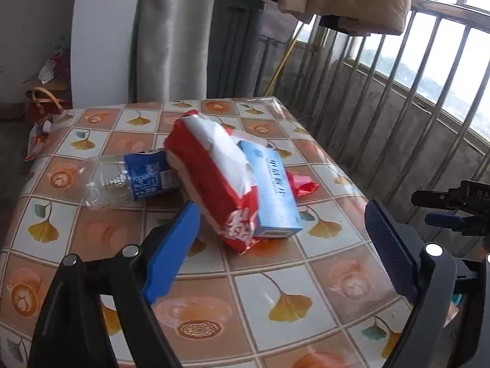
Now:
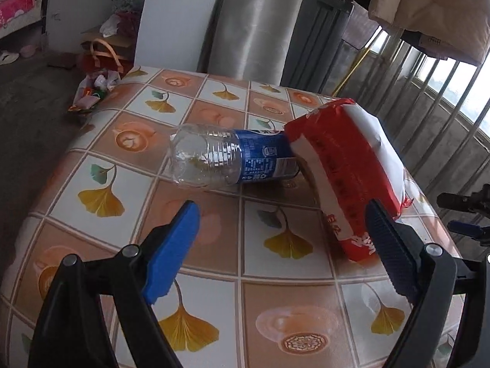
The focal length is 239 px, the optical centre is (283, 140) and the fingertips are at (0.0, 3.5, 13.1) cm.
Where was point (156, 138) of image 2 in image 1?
[79, 173]
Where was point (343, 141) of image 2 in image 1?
[191, 149]
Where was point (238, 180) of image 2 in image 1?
[134, 196]
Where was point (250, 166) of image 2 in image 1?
[138, 183]
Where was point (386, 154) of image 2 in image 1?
[220, 154]
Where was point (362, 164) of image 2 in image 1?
[206, 166]
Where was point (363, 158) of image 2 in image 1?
[205, 161]
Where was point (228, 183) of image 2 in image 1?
[127, 200]
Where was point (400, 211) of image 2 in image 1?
[240, 204]
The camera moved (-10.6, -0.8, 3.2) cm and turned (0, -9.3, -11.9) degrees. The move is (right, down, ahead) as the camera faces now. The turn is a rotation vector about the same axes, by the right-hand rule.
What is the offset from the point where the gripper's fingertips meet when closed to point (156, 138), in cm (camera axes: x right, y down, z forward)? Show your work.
Same point in image 1: (79, 173)
Lens distortion: too large to triangulate
Depth ≈ 28.3 cm
Right of the camera ≈ -16.6 cm
Down from the camera ≈ -0.3 cm
Offset = (right, down, depth) - fingertips = (-16.6, -0.3, 28.3) - (0.0, 3.5, 13.1) = (-16.6, -3.8, 15.2) cm
Would closing now pinch that exact spot? no
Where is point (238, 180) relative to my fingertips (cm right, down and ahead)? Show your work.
Same point in image 1: (134, 196)
Lens distortion: too large to triangulate
Depth ≈ 24.4 cm
Right of the camera = (x - centre x) * depth / focal length = (238 - 283) * 24.4 / 239 = -4.6 cm
Down from the camera = (y - centre y) * depth / focal length = (180 - 140) * 24.4 / 239 = 4.1 cm
Offset = (right, down, depth) - fingertips = (-4.6, 4.1, 24.4) - (0.0, 3.5, 13.1) = (-4.6, 0.6, 11.3) cm
Would closing now pinch that exact spot? no
